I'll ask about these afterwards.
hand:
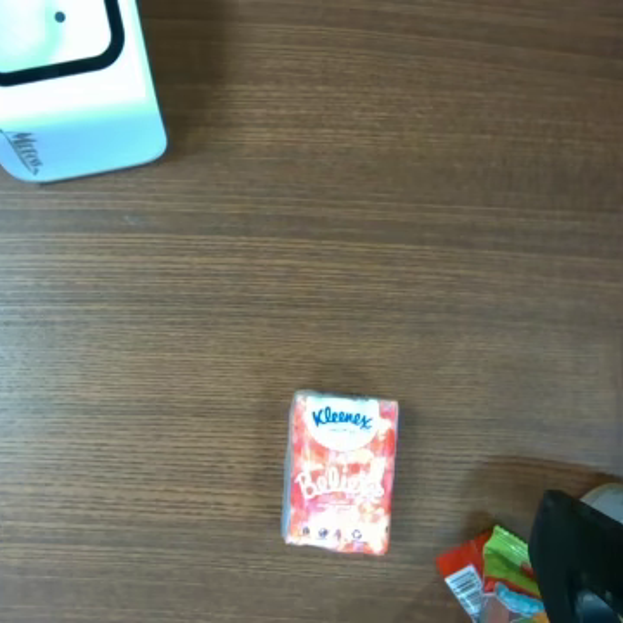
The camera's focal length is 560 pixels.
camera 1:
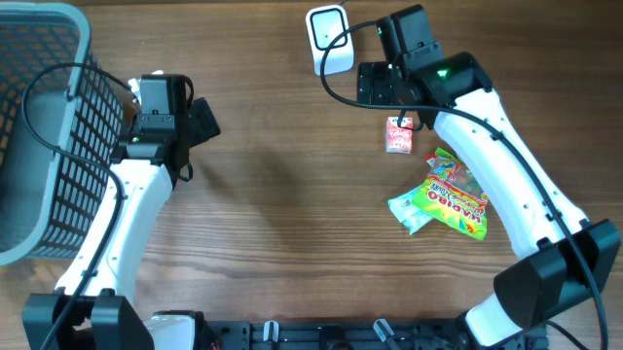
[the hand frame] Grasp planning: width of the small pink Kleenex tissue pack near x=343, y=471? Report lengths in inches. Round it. about 2 inches
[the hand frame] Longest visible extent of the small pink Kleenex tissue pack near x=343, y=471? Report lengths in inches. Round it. about 3 inches
